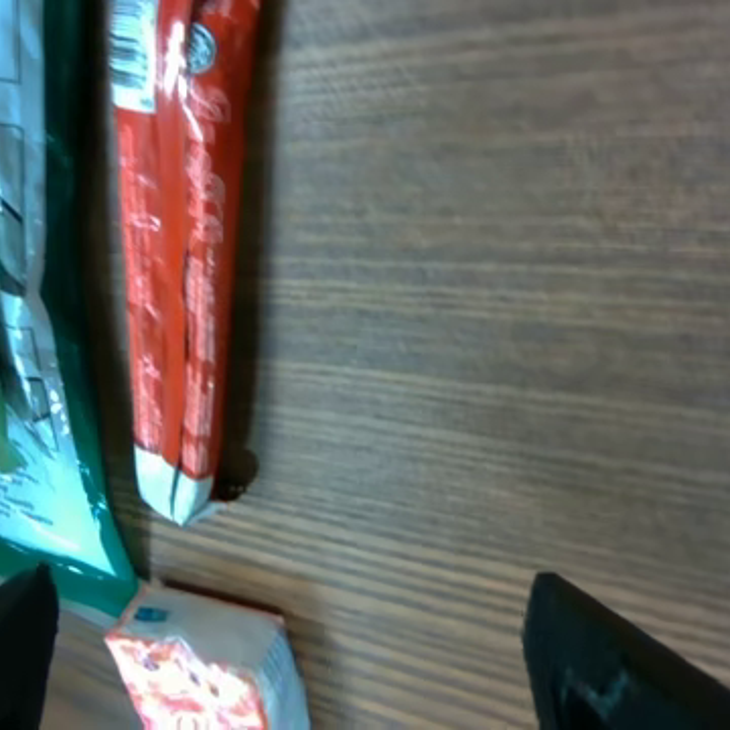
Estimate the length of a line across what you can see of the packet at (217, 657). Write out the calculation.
True span ≈ 5.4 cm
Edge pixels: (114, 657), (293, 657)
Span in the image = 293 - 114 = 179 px
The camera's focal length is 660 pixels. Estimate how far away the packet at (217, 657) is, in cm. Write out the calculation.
Depth = focal length × true span / span in the image = 660 × 5.4 / 179 = 19.9 cm
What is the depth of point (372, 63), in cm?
11.5
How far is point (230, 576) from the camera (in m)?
0.201
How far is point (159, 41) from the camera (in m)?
0.121
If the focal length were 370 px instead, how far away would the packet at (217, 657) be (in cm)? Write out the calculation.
Depth = focal length × true span / span in the image = 370 × 5.4 / 179 = 11.2 cm
